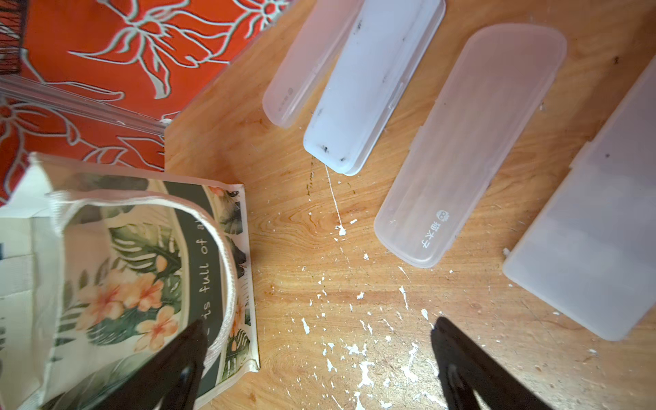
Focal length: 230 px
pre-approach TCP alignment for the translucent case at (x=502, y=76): Right 15.5 cm and up 8.9 cm.
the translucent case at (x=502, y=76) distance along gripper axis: 15.9 cm.
